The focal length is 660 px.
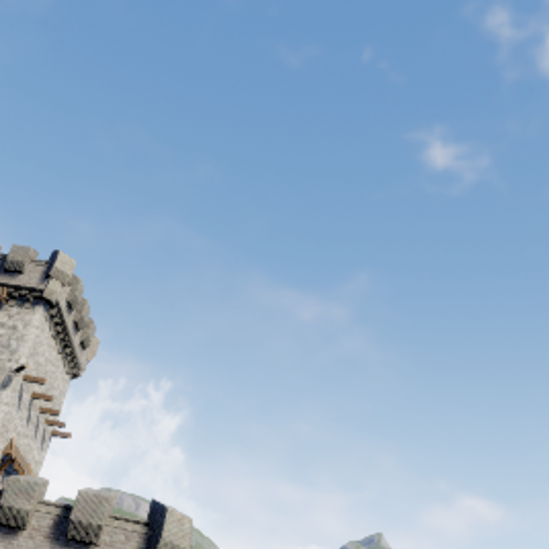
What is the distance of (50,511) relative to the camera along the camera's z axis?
26.2m

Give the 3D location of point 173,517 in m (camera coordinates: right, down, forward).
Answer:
(-4.21, 9.58, 26.26)

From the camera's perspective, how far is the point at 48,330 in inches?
1568

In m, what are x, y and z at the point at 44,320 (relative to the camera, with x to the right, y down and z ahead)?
(-14.32, 2.86, 38.85)

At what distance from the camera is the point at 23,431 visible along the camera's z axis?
38.2 m

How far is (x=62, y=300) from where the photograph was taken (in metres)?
40.3

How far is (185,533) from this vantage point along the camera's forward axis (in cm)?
2648

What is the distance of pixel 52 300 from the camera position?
127 feet

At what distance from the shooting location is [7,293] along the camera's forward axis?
38.7 m

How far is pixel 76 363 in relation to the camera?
45.7 meters

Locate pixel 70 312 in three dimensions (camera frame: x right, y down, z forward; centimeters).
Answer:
(-1375, 254, 4227)

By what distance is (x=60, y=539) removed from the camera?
25.7 metres
